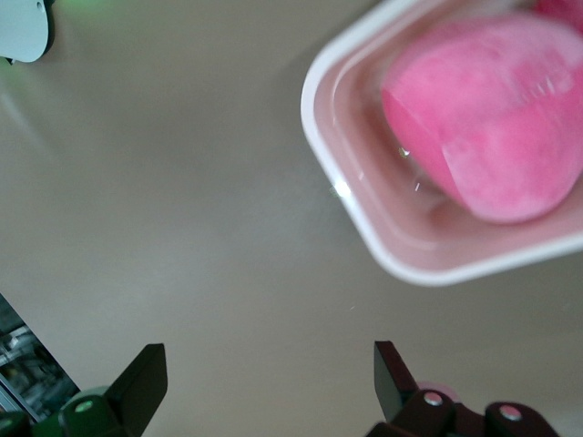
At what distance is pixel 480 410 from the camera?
1.777 feet

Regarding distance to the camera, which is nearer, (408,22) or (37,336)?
(408,22)

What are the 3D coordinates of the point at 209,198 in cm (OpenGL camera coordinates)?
(-13.5, 3.4, -56.7)

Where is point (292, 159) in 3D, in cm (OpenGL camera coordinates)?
(-0.1, 8.3, -48.9)

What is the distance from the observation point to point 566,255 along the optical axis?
0.412 metres

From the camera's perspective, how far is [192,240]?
24.25 inches

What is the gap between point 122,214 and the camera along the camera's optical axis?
0.653 meters

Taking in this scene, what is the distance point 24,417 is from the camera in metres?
0.100

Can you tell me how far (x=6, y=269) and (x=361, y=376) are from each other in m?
0.896

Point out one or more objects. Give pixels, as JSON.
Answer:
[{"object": "toy", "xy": [492, 137]}]

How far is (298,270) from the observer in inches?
22.10

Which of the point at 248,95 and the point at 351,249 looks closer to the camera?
the point at 248,95

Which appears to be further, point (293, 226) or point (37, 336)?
point (37, 336)

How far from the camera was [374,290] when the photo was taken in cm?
52.6

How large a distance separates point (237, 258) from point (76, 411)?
496mm

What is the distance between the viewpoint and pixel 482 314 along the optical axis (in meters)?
0.480

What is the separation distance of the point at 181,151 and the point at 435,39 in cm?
38.4

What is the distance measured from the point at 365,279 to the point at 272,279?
0.156 meters
